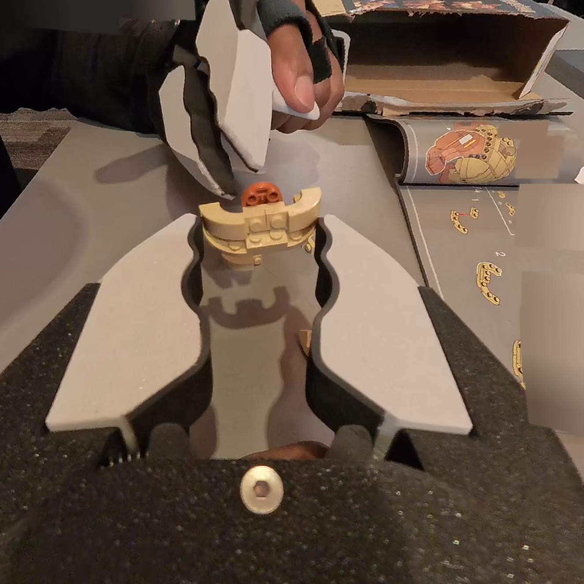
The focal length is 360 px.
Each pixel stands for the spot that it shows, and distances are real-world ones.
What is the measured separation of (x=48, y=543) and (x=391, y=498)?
0.045 m

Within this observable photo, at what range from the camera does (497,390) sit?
0.075 metres

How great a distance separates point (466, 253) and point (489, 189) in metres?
0.081

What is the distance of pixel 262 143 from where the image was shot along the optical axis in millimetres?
134

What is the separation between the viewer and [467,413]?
71 mm

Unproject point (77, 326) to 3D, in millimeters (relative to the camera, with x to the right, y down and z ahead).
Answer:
(-48, 7, 77)

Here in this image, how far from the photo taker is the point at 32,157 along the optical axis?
1529 mm

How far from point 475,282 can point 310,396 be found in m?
0.189

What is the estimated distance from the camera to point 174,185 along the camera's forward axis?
0.927 ft

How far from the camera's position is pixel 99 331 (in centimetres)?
7.7

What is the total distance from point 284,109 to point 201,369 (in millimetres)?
126

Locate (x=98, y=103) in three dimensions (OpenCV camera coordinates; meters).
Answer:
(-0.192, -0.189, 0.316)

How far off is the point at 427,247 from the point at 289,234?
0.483 feet

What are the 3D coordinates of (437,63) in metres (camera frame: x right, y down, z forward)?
(0.196, -0.310, 0.460)

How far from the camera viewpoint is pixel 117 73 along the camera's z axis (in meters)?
0.291

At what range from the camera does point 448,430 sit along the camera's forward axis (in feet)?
0.224

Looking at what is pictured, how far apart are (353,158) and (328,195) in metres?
0.063

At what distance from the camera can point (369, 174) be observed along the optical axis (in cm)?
30.5
